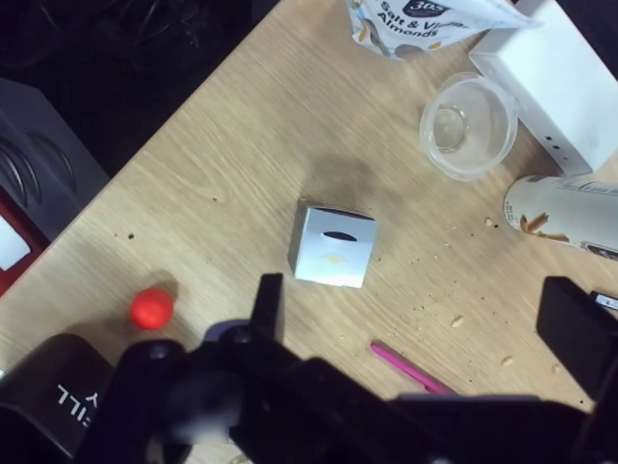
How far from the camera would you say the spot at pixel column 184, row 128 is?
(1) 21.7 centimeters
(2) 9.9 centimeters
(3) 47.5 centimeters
(3) 47.5 centimeters

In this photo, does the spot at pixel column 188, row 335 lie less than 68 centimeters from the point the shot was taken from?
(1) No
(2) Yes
(2) Yes

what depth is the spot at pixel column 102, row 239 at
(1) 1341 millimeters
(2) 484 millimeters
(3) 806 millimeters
(2) 484 millimeters

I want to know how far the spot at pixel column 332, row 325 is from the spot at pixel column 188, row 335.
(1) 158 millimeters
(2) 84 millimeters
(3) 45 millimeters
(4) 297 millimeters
(1) 158 millimeters

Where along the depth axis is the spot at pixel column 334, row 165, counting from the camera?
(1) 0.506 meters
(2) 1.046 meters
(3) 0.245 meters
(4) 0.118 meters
(1) 0.506 meters

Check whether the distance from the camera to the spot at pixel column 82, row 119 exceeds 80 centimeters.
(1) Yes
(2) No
(1) Yes

